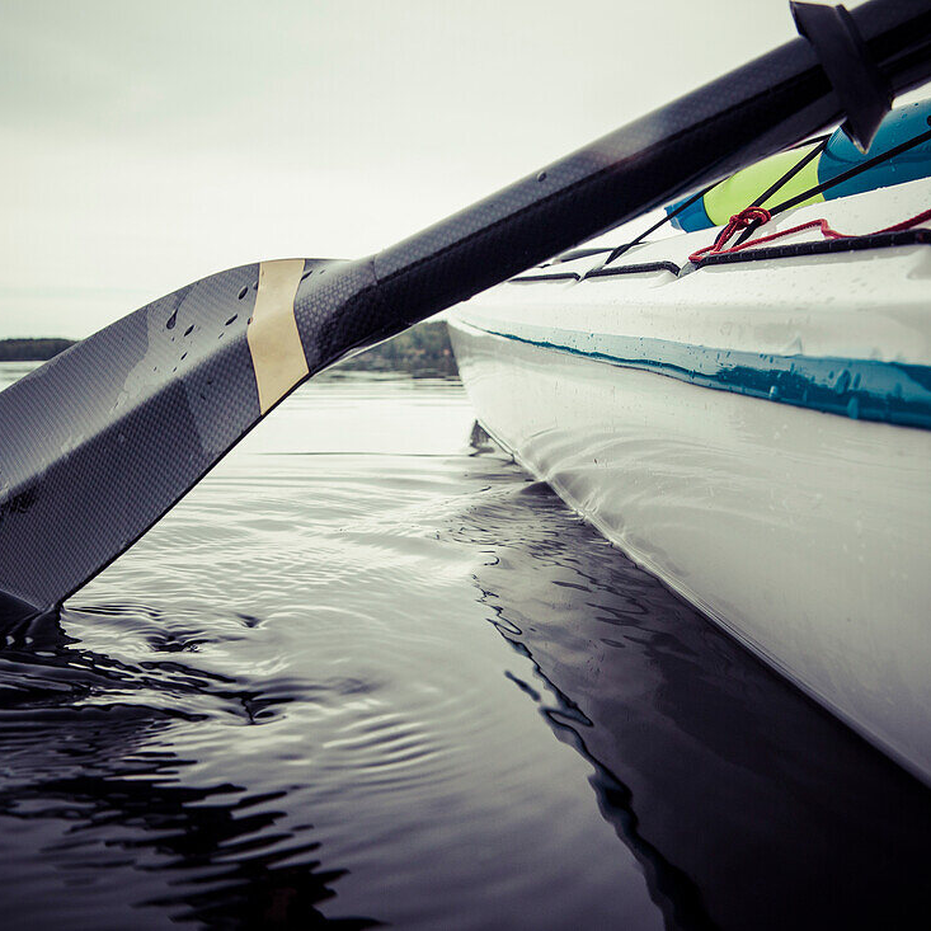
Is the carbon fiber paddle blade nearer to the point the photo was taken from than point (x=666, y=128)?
no
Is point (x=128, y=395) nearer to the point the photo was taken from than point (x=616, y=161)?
no
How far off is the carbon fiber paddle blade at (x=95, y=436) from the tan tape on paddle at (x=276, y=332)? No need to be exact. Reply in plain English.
The tan tape on paddle at (x=276, y=332) and the carbon fiber paddle blade at (x=95, y=436) are 14 centimeters apart.
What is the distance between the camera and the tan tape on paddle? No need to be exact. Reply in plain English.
The tan tape on paddle lies at roughly 59 centimeters from the camera.
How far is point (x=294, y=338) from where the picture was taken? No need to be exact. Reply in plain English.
Point (x=294, y=338) lies at roughly 59 centimeters from the camera.
